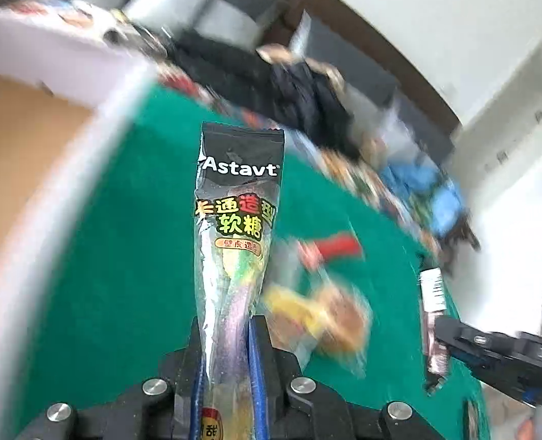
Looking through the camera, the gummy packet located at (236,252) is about twelve centimetres away.
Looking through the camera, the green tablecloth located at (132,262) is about twenty-nine centimetres away.
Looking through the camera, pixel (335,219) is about sixty-six centimetres away.
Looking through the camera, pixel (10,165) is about twenty-five centimetres away.
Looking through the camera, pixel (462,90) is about one hundred sixty-six centimetres away.
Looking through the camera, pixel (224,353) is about ten centimetres away.
